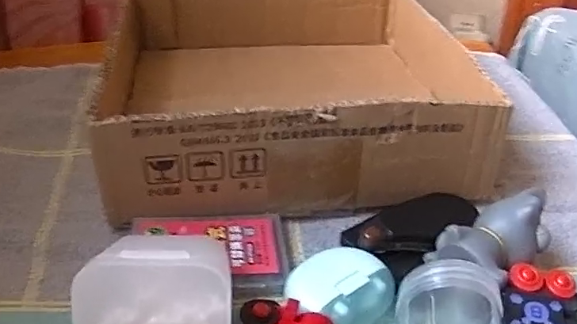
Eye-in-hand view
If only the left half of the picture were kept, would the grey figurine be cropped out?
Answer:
yes
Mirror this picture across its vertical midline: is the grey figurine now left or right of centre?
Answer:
left
